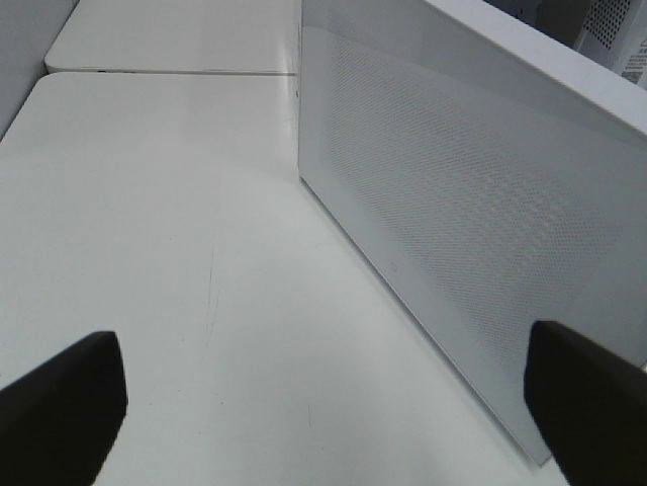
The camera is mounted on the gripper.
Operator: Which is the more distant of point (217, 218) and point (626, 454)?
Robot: point (217, 218)
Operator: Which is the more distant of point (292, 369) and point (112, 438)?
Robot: point (292, 369)
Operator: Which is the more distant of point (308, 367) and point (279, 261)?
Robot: point (279, 261)
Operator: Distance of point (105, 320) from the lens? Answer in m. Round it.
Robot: 0.43 m
